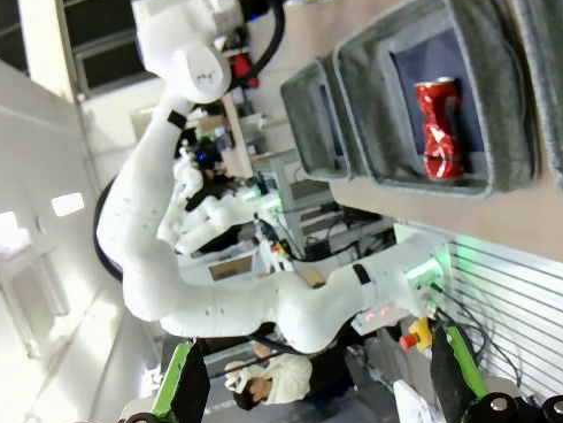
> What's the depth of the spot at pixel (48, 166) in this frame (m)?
~3.769 m
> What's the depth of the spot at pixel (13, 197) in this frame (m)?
~2.796 m
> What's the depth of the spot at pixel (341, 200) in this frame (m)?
~1.027 m
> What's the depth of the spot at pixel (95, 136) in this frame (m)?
~5.645 m
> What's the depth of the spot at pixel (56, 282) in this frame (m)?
~2.894 m
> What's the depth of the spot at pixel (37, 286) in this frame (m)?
~2.755 m
